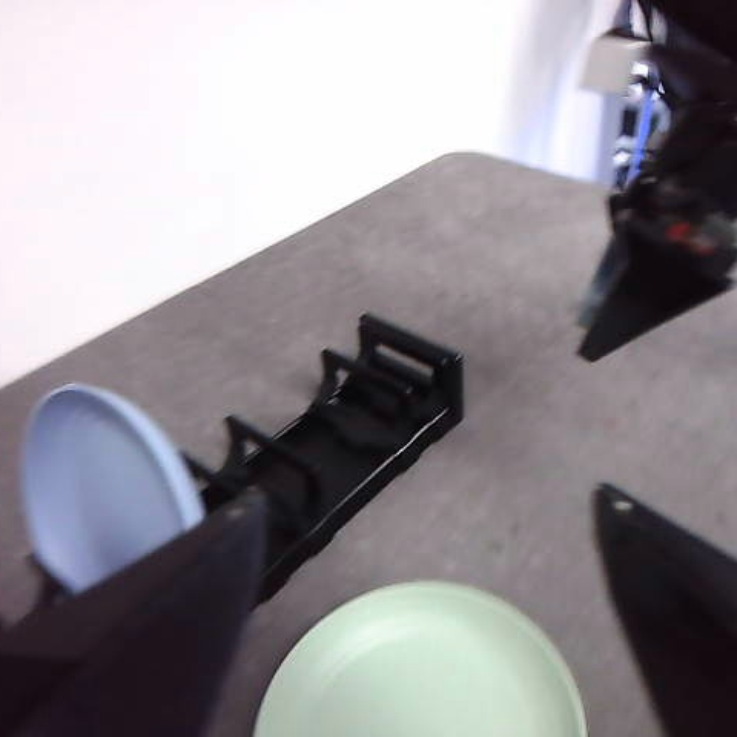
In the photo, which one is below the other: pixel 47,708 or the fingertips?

pixel 47,708

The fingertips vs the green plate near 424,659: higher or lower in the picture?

higher

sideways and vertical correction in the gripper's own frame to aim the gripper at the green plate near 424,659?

left 0.2 in, then down 11.2 in

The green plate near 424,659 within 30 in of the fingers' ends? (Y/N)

Y

